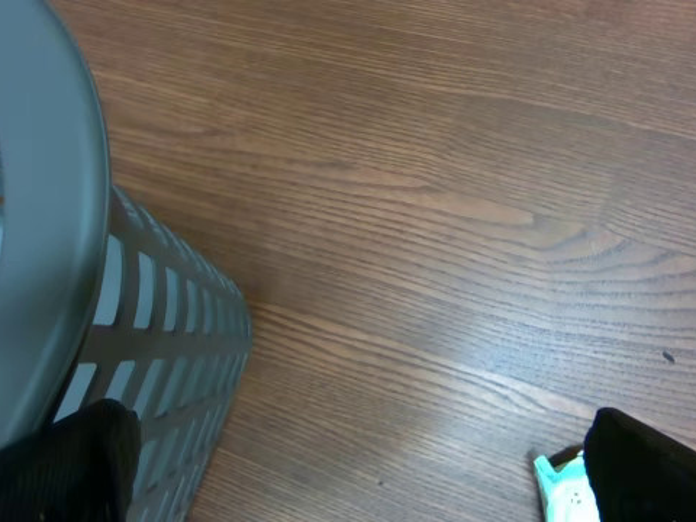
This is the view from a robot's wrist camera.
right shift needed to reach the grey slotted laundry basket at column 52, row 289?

No

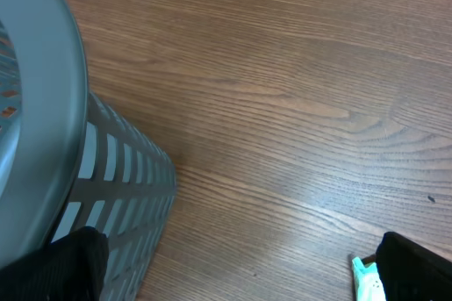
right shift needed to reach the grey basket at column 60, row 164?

No

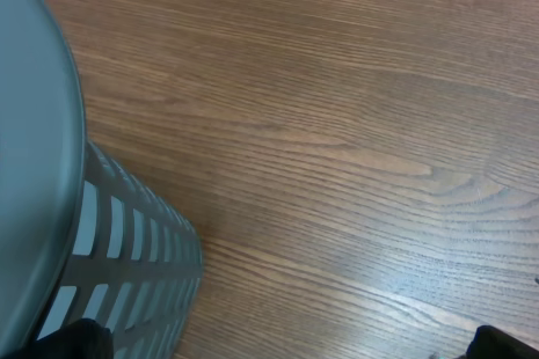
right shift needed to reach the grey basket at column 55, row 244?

No

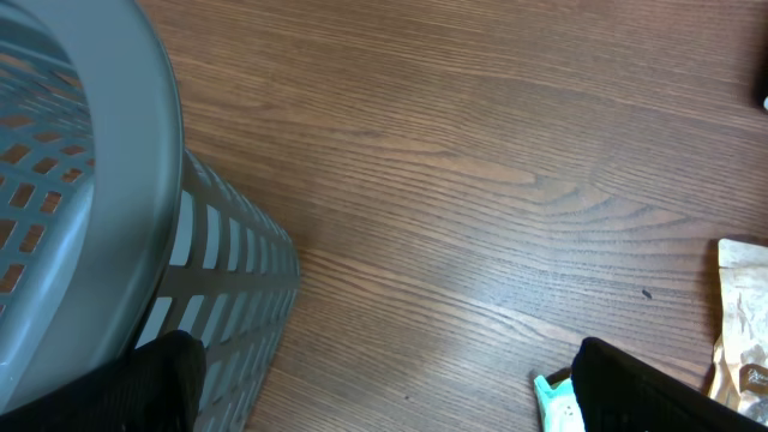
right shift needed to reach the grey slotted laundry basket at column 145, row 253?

No

